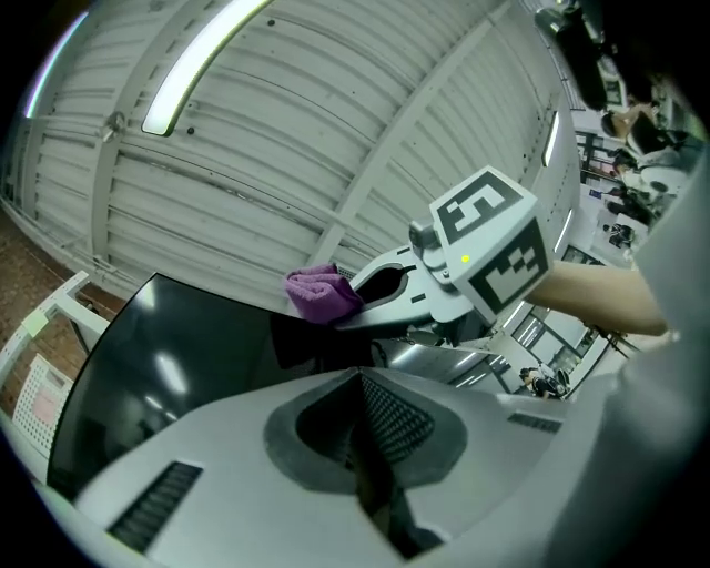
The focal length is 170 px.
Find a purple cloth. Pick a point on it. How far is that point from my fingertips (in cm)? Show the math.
Where the fingertips would meet: at (366, 362), depth ≈ 11.0 cm
Purple cloth: at (322, 294), depth ≈ 12.7 cm
Ahead = object depth - fingertip depth = 12.7 - 11.0 = 1.7 cm
Right of the fingertips ≈ -3.3 cm
Down from the fingertips ≈ -4.7 cm
Distance = √(ahead² + right² + down²) = √(1.7² + (-3.3)² + (-4.7)²) = 6.0 cm
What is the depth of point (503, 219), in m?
0.069
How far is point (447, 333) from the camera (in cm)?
12.8
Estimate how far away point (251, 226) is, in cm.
109.2
